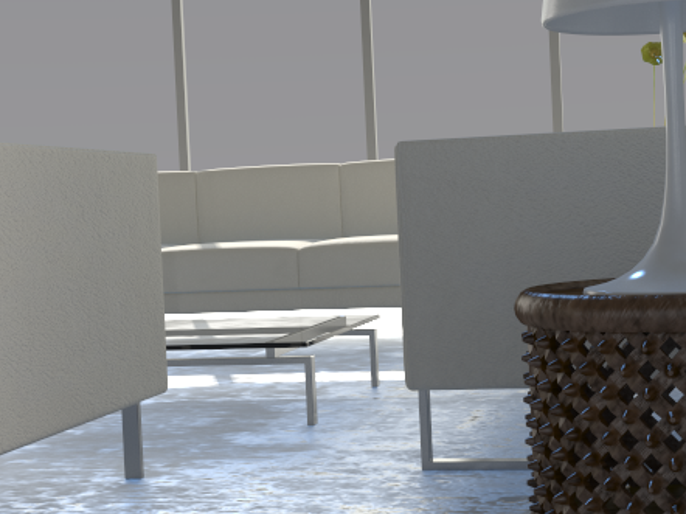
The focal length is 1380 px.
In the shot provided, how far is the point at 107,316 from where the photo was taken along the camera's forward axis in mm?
2289

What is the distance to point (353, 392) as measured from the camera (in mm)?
3598

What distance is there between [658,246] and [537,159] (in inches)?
21.8

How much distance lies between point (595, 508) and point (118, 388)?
924mm

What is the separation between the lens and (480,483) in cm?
234

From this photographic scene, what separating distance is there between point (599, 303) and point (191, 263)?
307 cm

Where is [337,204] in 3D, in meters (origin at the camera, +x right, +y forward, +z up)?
(-0.02, 5.13, 0.20)

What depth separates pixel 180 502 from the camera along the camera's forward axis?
2.31 m

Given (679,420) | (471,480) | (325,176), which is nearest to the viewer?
(679,420)

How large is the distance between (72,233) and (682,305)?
0.99 metres

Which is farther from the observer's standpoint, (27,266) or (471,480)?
(471,480)

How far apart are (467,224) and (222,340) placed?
0.94 meters

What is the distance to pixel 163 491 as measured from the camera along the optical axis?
2411 millimetres

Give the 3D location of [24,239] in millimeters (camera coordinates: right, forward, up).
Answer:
(-462, 2013, 25)

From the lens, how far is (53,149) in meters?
2.12

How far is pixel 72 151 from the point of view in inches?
85.9

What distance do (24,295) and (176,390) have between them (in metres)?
1.83

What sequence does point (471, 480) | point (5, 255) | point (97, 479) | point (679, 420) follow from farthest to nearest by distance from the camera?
point (97, 479) → point (471, 480) → point (5, 255) → point (679, 420)

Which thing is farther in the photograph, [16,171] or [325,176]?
[325,176]

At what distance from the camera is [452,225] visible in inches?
94.2

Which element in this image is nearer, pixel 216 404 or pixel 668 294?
pixel 668 294

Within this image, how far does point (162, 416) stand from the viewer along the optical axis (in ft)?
10.9

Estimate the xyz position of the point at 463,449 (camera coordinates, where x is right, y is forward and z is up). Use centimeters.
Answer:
(23, 267, -37)
